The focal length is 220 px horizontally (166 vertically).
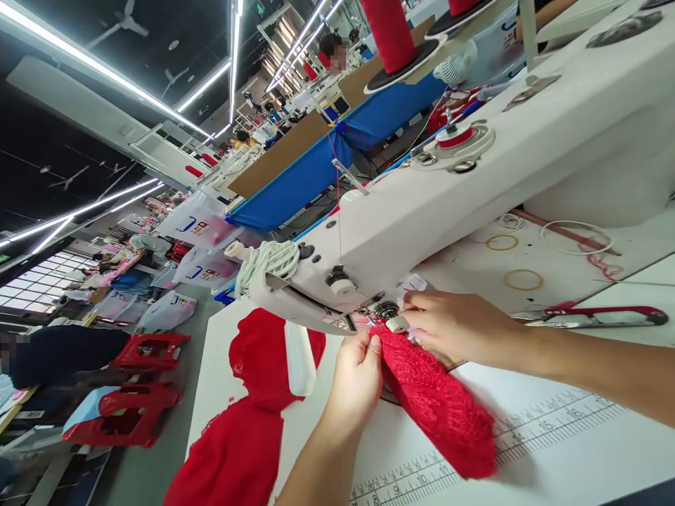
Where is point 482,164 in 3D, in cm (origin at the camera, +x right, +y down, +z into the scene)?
(8.8, -7.3, 14.0)

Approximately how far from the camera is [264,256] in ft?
0.557

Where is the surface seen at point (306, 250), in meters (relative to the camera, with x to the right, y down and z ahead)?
(-0.026, -0.003, 0.178)

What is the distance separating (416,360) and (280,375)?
203 mm

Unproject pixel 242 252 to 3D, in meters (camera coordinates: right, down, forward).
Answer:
(-0.076, -0.001, 0.174)

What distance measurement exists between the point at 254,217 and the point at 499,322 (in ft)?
4.914

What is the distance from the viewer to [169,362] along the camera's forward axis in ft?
6.468

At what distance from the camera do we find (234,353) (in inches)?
14.60

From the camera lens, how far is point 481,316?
216mm

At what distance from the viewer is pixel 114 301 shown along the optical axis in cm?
404.3

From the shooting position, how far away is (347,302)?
0.188m

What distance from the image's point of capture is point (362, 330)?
288 mm

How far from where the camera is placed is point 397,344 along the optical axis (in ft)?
0.924

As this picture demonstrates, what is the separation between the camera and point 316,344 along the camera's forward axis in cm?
35.8
